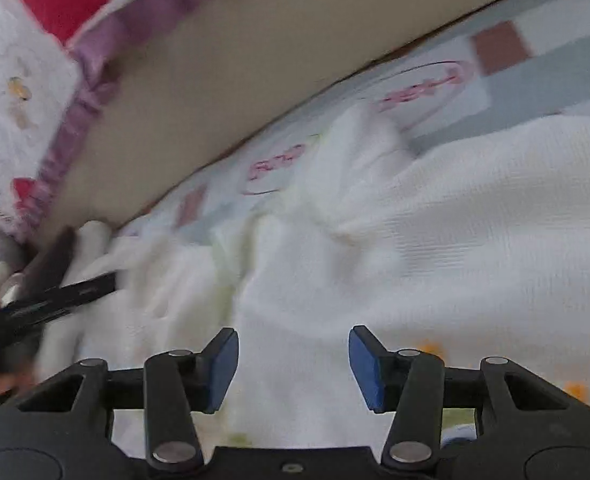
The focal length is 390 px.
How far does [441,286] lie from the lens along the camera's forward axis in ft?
0.56

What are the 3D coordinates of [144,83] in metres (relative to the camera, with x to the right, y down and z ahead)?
(-0.179, -0.188, 0.429)

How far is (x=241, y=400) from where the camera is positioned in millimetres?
230

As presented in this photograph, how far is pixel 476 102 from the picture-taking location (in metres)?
0.25

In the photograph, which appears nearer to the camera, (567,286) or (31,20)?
(567,286)

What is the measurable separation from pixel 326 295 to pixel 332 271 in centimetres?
1.4

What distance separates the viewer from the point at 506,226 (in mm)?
155

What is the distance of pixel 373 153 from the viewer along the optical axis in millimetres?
256

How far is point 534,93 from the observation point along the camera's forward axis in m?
0.22

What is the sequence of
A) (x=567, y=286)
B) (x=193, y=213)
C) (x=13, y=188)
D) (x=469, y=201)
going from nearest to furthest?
(x=567, y=286)
(x=469, y=201)
(x=193, y=213)
(x=13, y=188)

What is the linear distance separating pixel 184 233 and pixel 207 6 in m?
0.27

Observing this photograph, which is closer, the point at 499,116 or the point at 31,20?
the point at 499,116

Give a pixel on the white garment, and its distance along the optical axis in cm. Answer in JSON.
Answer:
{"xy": [485, 250], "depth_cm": 15.9}

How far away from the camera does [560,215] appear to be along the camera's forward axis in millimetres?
139

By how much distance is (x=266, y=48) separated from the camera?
1.223 ft

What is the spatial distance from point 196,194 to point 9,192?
1.641 ft

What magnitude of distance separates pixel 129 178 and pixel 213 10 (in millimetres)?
340

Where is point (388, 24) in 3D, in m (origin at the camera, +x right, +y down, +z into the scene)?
(0.088, -0.201, 0.327)
